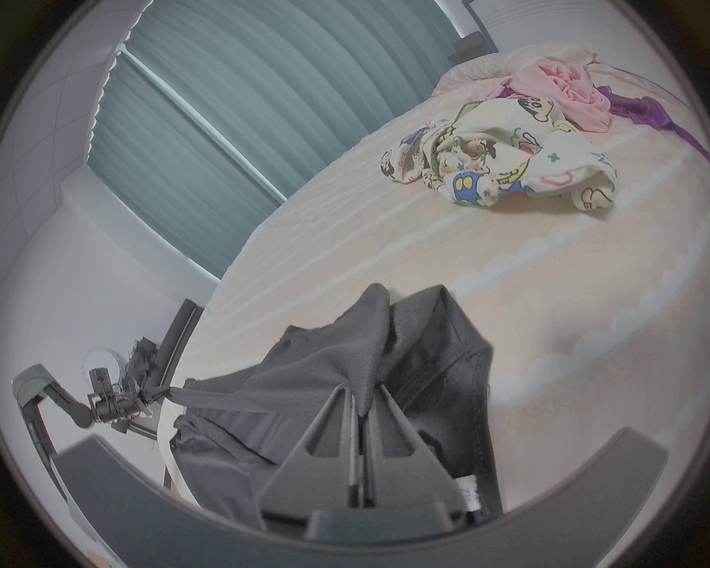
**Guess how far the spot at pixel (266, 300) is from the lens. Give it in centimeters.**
35.2 cm

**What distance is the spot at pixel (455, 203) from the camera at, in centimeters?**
18.1 cm

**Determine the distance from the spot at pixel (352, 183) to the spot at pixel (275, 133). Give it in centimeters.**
119.7 cm

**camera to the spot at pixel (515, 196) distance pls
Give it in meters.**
0.135 m

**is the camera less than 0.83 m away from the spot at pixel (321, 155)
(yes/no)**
no

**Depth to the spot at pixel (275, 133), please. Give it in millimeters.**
1095 mm

